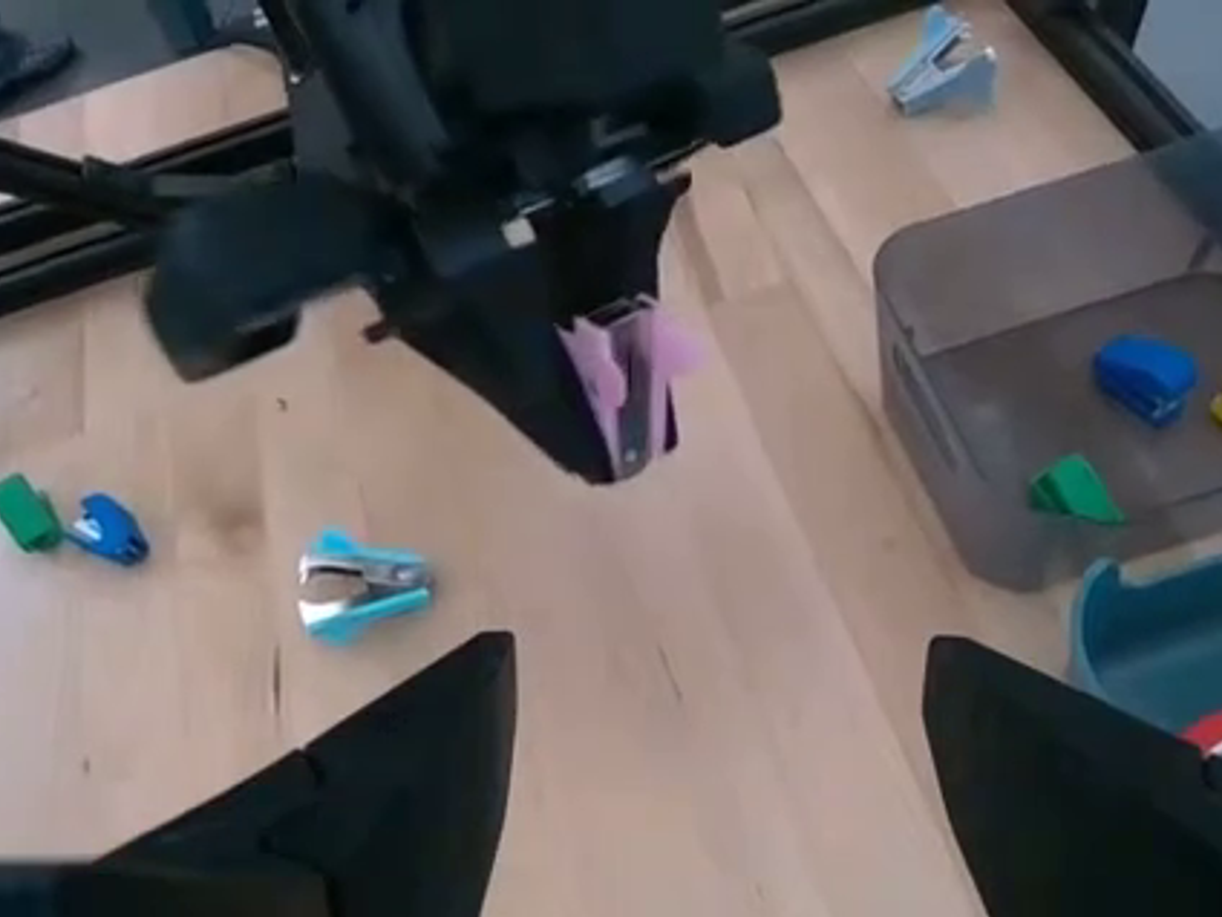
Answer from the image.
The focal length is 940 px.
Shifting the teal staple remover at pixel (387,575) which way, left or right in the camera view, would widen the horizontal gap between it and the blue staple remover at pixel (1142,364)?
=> Left.
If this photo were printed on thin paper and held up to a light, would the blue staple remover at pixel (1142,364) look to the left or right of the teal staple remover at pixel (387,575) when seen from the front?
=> Right.
